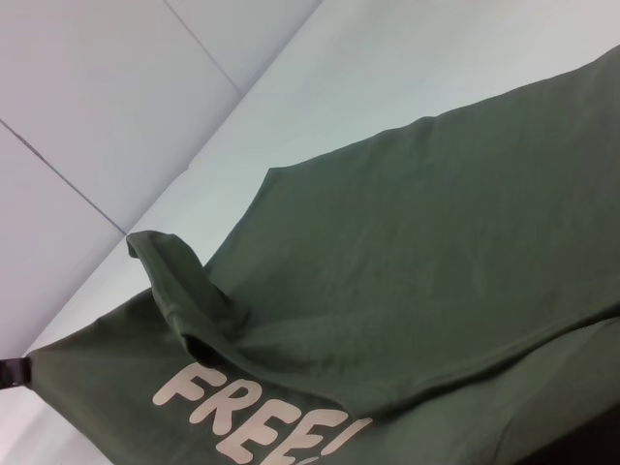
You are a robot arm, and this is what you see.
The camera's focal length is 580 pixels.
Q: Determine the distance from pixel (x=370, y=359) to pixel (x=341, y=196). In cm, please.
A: ~22.6 cm.
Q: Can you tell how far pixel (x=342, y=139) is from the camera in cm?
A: ~69.0 cm.
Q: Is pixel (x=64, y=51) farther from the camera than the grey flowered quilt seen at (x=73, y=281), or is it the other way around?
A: There isn't a grey flowered quilt in this view.
